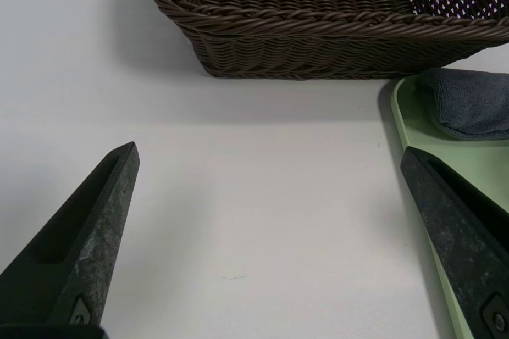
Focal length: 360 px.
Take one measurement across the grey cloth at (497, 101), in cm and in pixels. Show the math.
Physical size: about 5.8 cm
Edge pixels: (495, 139), (500, 73)
Apparent size = sqrt((500 - 495)^2 + (139 - 73)^2) = 66 px
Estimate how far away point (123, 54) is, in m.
0.332
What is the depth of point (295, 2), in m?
0.370
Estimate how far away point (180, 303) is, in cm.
23.9
